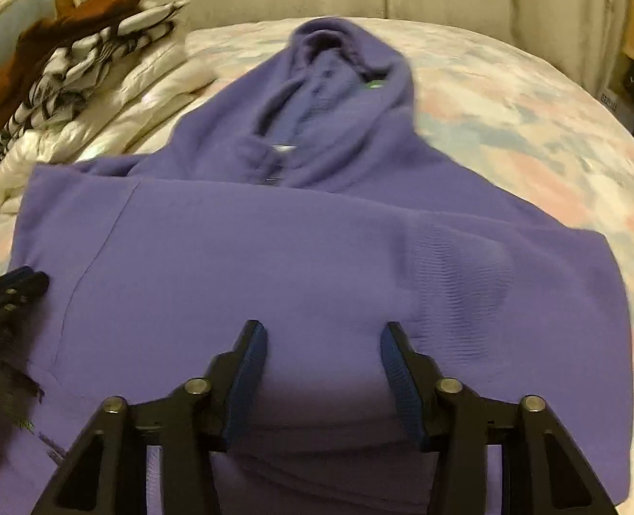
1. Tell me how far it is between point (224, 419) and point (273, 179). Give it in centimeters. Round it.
About 17 centimeters, straight-line.
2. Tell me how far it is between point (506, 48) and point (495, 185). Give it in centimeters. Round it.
About 84 centimeters, straight-line.
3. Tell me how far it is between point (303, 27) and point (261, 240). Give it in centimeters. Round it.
About 29 centimeters, straight-line.
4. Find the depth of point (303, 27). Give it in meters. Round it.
0.28 meters or so.
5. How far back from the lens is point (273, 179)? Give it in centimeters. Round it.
20 centimeters or so.
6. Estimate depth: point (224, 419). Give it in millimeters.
Around 68 millimeters.
